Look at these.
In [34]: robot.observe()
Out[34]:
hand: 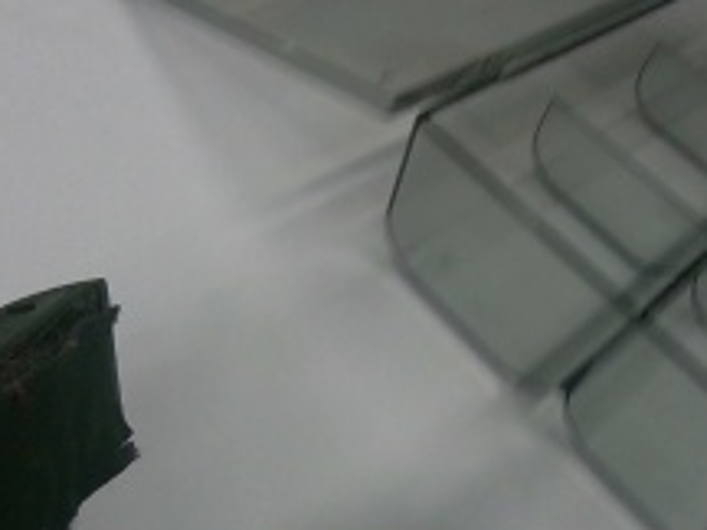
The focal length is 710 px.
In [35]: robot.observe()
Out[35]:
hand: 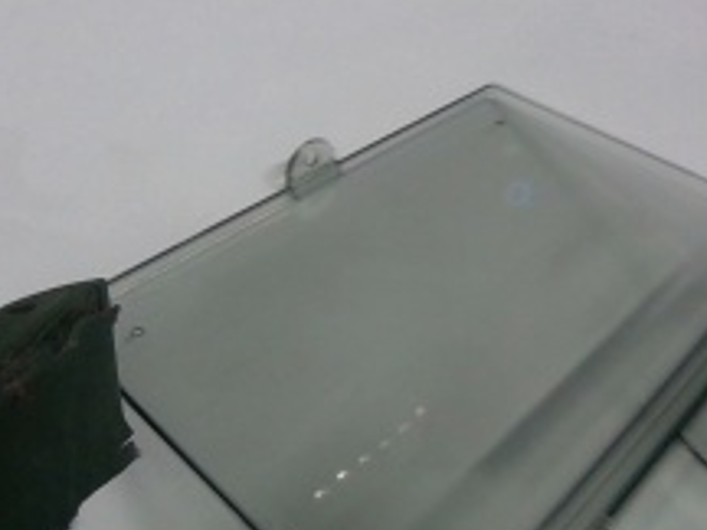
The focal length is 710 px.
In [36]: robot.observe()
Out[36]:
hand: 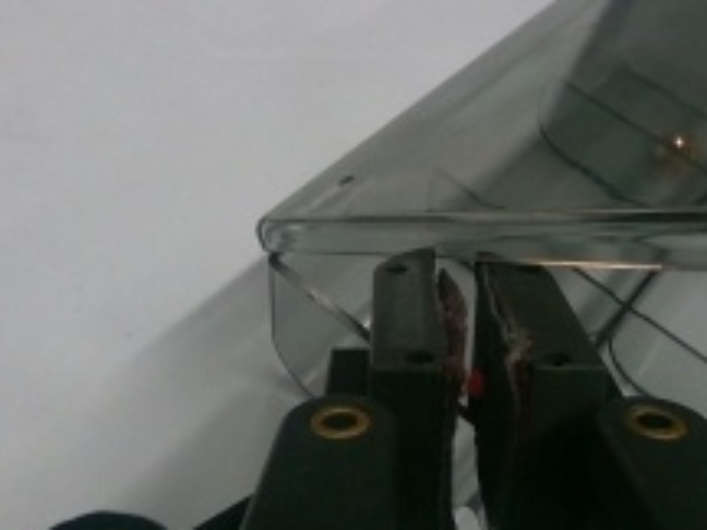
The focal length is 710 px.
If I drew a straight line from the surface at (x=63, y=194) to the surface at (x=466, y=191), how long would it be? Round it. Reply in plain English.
Straight-line distance, the surface at (x=63, y=194) to the surface at (x=466, y=191): 0.12m.
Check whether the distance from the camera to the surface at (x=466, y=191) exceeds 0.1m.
yes
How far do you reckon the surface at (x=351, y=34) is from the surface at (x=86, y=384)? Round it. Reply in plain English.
The surface at (x=351, y=34) and the surface at (x=86, y=384) sit about 0.16m from each other.
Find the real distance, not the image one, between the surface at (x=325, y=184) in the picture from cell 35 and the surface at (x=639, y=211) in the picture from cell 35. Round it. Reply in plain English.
The surface at (x=325, y=184) in the picture from cell 35 and the surface at (x=639, y=211) in the picture from cell 35 are 0.12m apart.
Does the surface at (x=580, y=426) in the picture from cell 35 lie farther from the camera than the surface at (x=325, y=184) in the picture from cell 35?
no
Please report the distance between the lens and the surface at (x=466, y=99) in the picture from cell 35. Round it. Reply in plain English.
The z-distance from the camera to the surface at (x=466, y=99) in the picture from cell 35 is 0.28m.
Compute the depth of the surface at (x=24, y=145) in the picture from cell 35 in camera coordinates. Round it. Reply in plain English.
The picture puts the surface at (x=24, y=145) in the picture from cell 35 at a depth of 0.21m.
